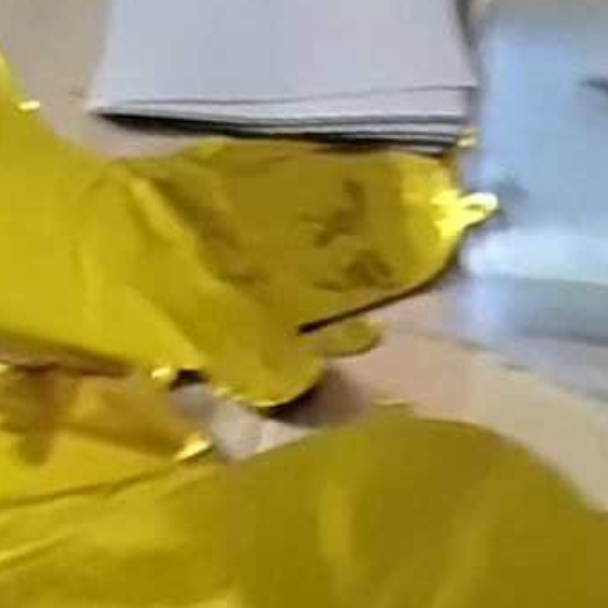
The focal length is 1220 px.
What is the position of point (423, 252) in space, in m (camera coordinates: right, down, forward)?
(0.056, -0.024, 0.580)

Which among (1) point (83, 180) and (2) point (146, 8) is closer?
(1) point (83, 180)

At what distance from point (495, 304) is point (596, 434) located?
0.078 meters

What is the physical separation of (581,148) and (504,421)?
17.7 cm

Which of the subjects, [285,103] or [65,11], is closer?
[285,103]

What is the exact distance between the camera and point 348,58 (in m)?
0.690

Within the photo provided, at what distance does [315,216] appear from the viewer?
0.600 meters

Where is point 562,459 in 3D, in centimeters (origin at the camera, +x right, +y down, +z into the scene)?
(10.3, 6.2, 50.1)

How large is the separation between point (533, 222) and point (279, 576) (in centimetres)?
22.8

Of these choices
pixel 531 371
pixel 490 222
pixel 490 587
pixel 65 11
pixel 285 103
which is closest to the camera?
pixel 490 587

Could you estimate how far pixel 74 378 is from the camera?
19.96 inches

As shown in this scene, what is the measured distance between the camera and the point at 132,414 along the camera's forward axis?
1.645ft

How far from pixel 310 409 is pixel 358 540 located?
67 millimetres

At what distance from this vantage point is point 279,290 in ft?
1.858

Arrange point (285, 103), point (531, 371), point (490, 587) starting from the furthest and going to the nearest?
1. point (285, 103)
2. point (531, 371)
3. point (490, 587)

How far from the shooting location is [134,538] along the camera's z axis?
0.463 metres

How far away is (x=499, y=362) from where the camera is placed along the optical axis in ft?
1.757

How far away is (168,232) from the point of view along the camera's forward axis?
1.929ft

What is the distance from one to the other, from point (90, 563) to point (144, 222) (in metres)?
0.195

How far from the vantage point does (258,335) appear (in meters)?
0.540

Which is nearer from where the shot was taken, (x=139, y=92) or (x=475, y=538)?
(x=475, y=538)

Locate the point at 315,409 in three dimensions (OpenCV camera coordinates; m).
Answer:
(0.005, 0.044, 0.511)

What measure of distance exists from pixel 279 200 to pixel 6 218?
136 mm
